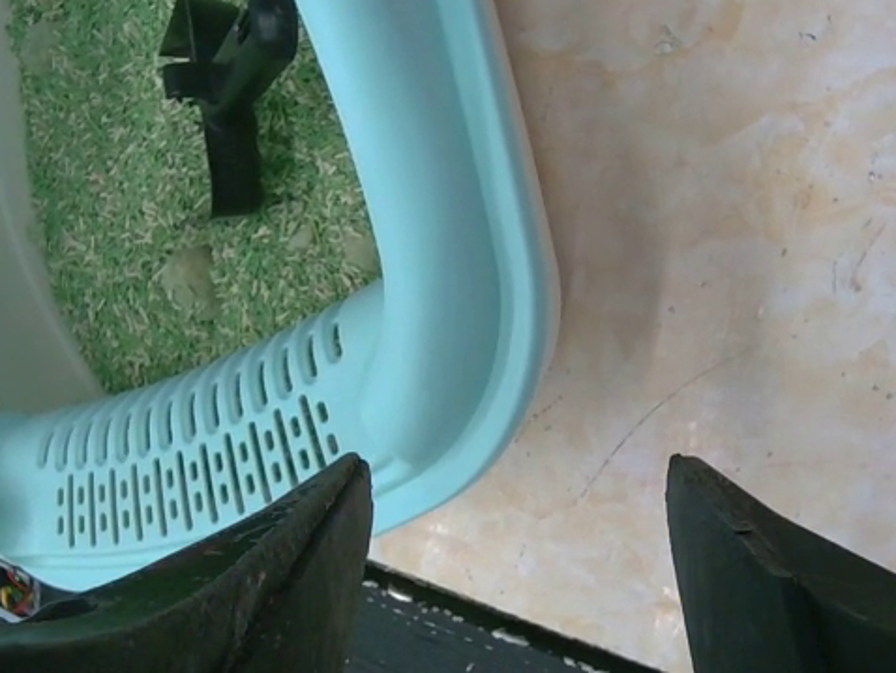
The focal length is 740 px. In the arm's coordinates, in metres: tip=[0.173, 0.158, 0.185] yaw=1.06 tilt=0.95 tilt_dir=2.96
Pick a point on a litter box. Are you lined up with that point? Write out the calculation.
Litter box: at (81, 484)
Going straight down, the gripper lands at: (700, 416)
Error right in the image ≈ -0.242 m
Error up in the image ≈ -0.031 m
Image right, in the arm's axes = (cos(yaw), sin(yaw)) = (cos(1.06), sin(1.06)) = (0.489, 0.872)
Image up, in the arm's axes = (-sin(yaw), cos(yaw)) = (-0.872, 0.489)
Move = error right · image right + error up · image up = -0.242 · (0.489, 0.872) + (-0.031) · (-0.872, 0.489) = (-0.091, -0.226) m
Target = tip + move = (0.173, 0.158) + (-0.091, -0.226) = (0.082, -0.068) m
Distance to move = √((-0.091)² + (-0.226)²) = 0.244 m
Lined up (within 0.02 m)? 0.244 ≥ 0.02, so no
